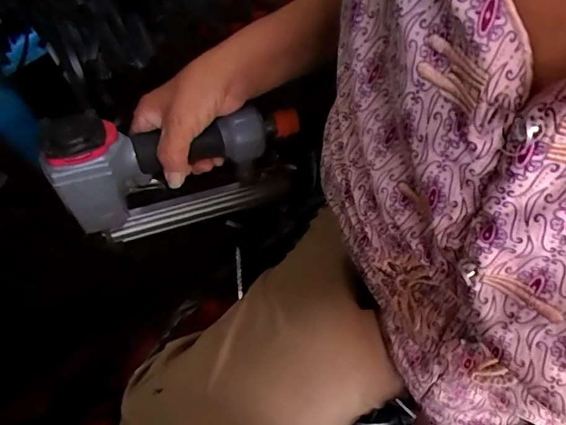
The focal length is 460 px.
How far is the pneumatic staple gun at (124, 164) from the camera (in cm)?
46.1
